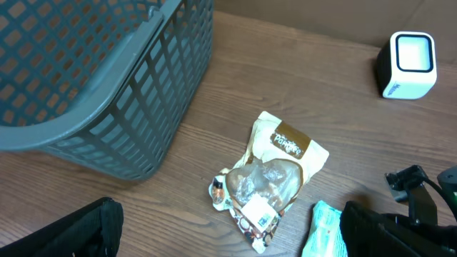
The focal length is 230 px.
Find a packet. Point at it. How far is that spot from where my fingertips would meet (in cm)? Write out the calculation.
Where the fingertips would meet: pixel (227, 211), depth ≈ 9.5 cm
Packet: pixel (254, 189), depth ≈ 38.7 cm
Ahead = object depth - fingertip depth = 38.7 - 9.5 = 29.2 cm
Right of the fingertips ≈ 4.3 cm
Down from the fingertips ≈ 6.7 cm
Total distance = √(ahead² + right² + down²) = √(29.2² + 4.3² + 6.7²) = 30.3 cm
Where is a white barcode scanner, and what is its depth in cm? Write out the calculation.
Position in the image: (405, 61)
Edges: (406, 31), (406, 98)
Apparent span = 98 - 31 = 67 px
Physical span ≈ 14.0 cm
Distance = focal length · physical span / apparent span = 230 · 14.0 / 67 = 48.1 cm
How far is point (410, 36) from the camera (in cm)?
48.1
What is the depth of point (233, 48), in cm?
59.5
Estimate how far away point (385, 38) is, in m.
0.572
